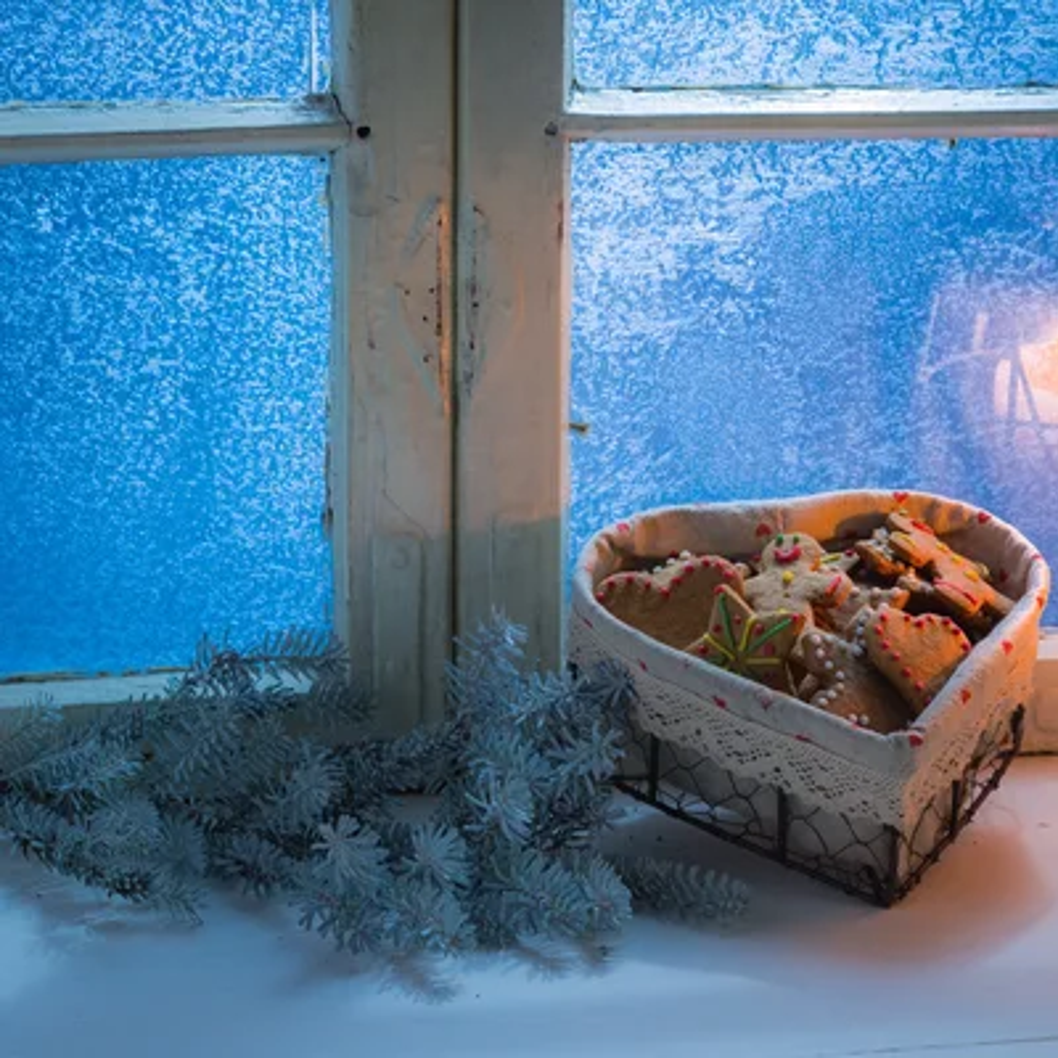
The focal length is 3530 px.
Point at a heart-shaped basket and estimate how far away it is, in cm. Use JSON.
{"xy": [797, 741], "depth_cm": 145.2}
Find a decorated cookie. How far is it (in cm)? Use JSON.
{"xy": [670, 596], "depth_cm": 153.5}
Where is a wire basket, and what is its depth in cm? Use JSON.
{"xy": [808, 821], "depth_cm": 149.4}
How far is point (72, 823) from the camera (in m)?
1.501
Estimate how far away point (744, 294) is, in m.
1.616
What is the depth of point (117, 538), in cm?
159.0
